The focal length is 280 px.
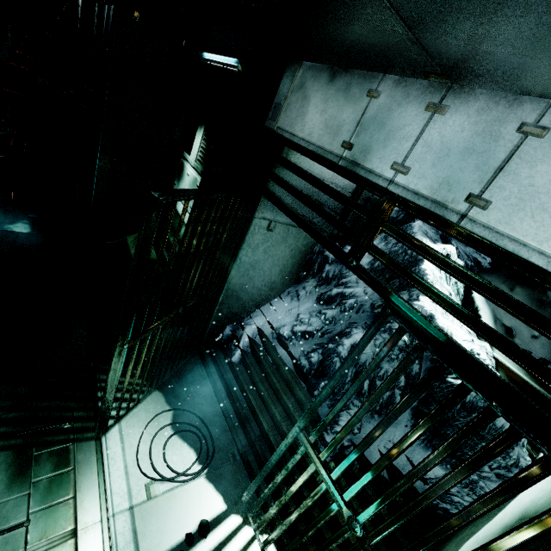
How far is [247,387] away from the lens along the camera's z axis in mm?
4160

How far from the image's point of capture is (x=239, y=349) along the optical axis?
180 inches

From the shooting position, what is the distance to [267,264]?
440 centimetres

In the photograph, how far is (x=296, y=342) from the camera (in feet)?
14.3

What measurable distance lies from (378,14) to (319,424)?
2734 mm

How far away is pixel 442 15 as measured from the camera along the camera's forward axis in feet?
3.57

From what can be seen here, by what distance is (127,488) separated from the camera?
114 inches

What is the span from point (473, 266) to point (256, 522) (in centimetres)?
473

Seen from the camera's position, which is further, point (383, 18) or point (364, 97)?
point (364, 97)

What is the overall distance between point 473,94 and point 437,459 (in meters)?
2.12

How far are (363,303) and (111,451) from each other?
11.9ft

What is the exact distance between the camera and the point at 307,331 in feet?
13.9

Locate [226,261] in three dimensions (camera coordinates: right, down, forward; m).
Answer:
(-0.69, -0.20, 3.93)

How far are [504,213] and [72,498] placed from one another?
13.7 ft

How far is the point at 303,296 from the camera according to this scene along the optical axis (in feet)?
15.6

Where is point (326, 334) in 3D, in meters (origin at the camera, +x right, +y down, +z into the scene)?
(0.77, 0.88, 4.13)

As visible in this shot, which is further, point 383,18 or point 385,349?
point 385,349

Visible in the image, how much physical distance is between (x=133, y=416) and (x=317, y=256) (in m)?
3.49

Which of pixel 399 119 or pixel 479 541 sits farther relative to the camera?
pixel 479 541

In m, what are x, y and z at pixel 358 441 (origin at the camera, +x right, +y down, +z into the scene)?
(1.02, 2.03, 3.38)

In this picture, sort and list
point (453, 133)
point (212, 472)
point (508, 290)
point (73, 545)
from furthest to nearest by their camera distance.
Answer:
1. point (508, 290)
2. point (212, 472)
3. point (73, 545)
4. point (453, 133)

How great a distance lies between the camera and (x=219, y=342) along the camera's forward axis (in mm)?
4805

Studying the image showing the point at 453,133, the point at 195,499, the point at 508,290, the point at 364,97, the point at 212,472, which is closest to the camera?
the point at 453,133
